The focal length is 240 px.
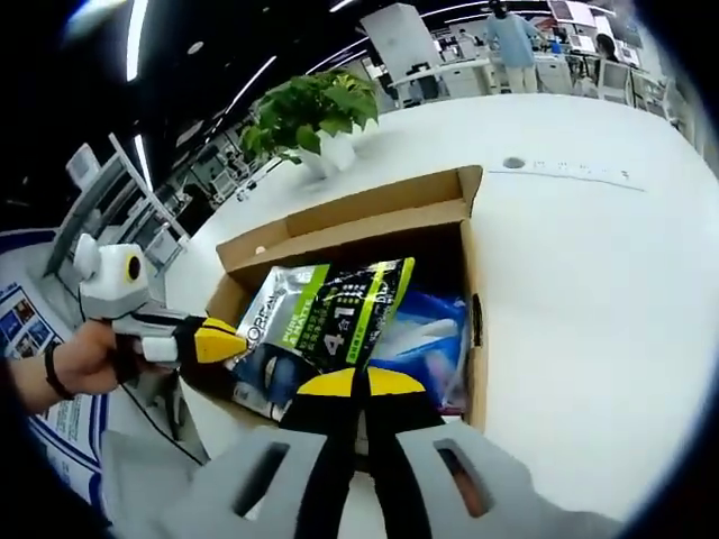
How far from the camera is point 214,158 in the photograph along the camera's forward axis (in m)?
4.606

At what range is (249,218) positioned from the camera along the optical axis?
73.2 cm

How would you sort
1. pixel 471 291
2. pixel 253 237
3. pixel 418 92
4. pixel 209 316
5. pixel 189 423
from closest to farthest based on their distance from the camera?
1. pixel 471 291
2. pixel 209 316
3. pixel 253 237
4. pixel 189 423
5. pixel 418 92

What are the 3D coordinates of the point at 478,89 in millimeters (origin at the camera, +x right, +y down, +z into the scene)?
(1308, -1972, 1844)

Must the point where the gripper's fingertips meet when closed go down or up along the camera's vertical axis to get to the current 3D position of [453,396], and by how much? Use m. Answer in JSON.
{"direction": "down", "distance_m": 0.022}

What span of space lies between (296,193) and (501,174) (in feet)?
1.765

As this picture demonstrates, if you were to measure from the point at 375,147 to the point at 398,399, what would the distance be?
2.164 feet

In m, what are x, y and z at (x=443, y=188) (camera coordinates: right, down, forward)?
(0.105, -0.100, 0.277)

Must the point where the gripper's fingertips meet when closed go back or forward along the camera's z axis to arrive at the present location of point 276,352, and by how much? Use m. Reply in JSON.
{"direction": "forward", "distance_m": 0.037}

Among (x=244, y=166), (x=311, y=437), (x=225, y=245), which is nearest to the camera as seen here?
(x=311, y=437)

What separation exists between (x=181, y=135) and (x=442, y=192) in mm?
6390

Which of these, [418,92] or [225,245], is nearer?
[225,245]

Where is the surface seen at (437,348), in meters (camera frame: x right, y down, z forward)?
(0.046, 0.049, 0.131)

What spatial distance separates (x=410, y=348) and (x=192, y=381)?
0.238m

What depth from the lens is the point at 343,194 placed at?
481 mm

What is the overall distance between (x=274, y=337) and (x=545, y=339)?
0.219m

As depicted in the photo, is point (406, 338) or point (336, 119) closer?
point (406, 338)

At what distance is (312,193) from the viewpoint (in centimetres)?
57.6

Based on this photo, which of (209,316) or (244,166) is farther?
(244,166)

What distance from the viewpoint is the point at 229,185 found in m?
4.415

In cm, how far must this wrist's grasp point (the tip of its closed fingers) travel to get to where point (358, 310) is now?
3.7

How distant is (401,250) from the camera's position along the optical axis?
17.9cm

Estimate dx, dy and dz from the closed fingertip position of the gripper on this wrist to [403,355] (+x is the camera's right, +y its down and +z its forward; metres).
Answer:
(0.015, -0.001, 0.008)

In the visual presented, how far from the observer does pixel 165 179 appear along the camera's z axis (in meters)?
4.073

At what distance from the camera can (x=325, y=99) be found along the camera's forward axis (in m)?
0.430

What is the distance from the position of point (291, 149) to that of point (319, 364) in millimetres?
535

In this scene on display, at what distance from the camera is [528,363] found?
139mm
